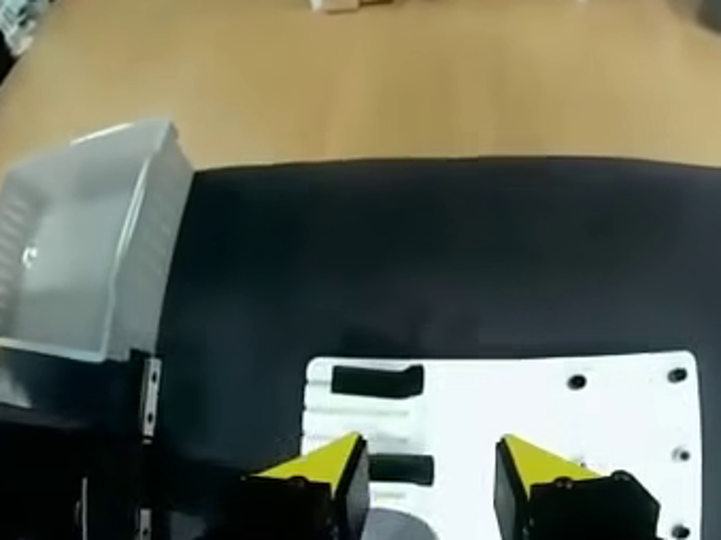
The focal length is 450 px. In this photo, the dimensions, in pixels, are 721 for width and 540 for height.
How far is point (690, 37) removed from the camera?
126.2 cm

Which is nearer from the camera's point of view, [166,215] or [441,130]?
[166,215]

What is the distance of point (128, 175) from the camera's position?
18.52 inches

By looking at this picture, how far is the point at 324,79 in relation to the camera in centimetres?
155.6

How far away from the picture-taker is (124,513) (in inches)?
5.02

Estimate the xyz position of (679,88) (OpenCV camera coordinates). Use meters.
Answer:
(1.073, -0.659, 1.185)

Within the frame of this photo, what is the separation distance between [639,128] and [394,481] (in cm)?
135.8

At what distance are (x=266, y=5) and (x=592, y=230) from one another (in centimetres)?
209.6

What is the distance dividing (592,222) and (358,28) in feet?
5.303

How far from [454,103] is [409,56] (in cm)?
30.1

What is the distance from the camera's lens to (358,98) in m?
1.473

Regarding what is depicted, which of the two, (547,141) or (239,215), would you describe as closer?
(239,215)

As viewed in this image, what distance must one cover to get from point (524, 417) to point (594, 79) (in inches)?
55.52

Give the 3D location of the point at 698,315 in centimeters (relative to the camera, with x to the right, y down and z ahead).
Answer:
(26.2, 3.6, 28.0)

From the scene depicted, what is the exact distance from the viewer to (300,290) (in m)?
0.379

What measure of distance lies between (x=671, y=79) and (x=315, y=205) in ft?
4.917

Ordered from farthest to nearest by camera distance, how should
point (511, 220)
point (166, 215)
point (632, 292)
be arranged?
point (166, 215) > point (511, 220) > point (632, 292)

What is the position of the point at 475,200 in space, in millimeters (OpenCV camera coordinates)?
(96, -59, 369)

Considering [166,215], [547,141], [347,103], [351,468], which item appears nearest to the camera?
[351,468]

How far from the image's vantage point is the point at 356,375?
0.306m

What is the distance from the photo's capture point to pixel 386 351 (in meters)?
0.339

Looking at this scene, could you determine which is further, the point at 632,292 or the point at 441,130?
the point at 441,130

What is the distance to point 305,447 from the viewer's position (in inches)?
12.58
